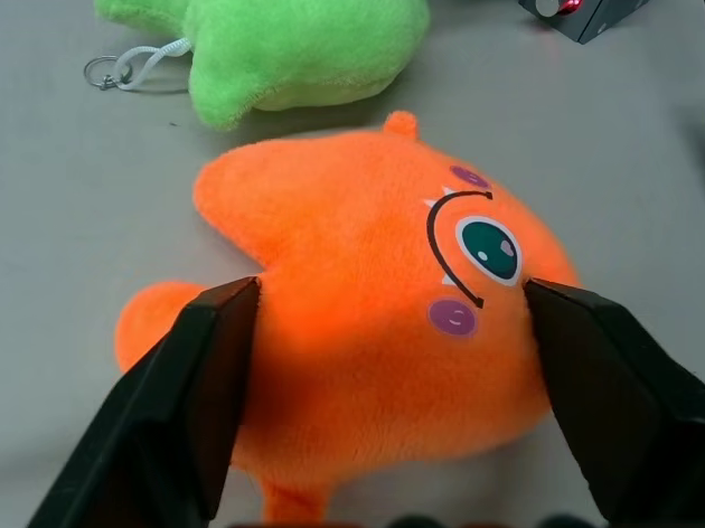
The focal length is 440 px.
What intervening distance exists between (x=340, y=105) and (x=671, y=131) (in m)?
0.13

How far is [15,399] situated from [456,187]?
0.386 ft

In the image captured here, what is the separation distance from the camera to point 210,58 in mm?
125

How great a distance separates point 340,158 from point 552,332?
2.56 inches

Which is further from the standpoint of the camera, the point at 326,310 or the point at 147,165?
the point at 147,165

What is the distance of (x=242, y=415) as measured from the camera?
0.09m

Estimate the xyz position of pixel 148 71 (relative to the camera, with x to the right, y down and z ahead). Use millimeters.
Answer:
(-72, -68, 155)

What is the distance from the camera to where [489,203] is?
4.33 inches

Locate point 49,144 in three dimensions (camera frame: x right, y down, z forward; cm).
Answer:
(-9.7, -3.8, 14.0)

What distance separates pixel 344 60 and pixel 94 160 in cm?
8.5

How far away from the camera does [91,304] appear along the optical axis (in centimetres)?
11.5

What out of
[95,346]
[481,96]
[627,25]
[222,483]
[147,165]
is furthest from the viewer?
[627,25]

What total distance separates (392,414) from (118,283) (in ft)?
0.27

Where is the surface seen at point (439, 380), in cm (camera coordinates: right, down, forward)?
(1.7, 2.3, 8.6)

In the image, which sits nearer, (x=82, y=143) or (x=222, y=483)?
(x=222, y=483)

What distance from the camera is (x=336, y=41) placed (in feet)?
0.43

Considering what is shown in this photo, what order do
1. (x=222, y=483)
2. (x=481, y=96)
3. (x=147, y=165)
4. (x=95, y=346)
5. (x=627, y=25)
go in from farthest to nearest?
1. (x=627, y=25)
2. (x=481, y=96)
3. (x=147, y=165)
4. (x=95, y=346)
5. (x=222, y=483)

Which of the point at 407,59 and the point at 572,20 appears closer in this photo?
the point at 407,59

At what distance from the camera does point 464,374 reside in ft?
0.29

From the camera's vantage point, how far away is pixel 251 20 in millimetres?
123

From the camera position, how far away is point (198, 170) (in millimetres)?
140

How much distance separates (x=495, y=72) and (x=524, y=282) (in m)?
0.11

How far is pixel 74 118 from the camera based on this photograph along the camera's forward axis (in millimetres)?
146
